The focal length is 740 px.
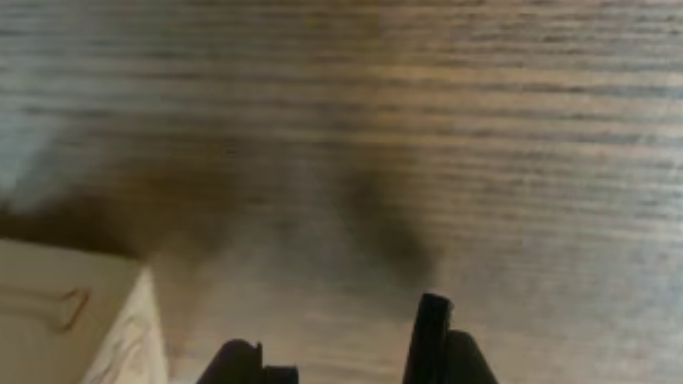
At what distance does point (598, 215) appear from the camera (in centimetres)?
9.2

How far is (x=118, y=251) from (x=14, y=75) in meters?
0.031

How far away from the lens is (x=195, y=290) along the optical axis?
0.114 metres

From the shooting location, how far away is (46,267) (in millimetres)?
106

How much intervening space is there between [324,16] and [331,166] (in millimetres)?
21

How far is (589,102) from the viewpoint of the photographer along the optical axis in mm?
83

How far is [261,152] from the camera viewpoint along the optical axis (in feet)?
0.314

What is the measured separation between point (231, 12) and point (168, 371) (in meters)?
0.069

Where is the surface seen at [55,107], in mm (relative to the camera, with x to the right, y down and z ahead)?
(-39, -12, 98)

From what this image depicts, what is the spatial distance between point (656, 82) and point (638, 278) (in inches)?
1.12

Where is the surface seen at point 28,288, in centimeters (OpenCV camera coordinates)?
(-4.4, 1.3, 10.3)

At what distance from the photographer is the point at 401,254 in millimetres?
102

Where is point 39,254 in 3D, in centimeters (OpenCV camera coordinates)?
(-4.5, 0.9, 10.8)

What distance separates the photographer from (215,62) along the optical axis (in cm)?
8.9

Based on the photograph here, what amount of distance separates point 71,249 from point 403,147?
5.6cm

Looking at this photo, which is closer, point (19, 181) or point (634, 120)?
point (634, 120)

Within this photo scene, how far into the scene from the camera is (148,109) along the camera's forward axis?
3.74 inches

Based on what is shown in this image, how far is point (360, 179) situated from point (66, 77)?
1.62 inches

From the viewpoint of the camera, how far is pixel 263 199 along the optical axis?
0.329ft

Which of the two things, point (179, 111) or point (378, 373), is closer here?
point (179, 111)
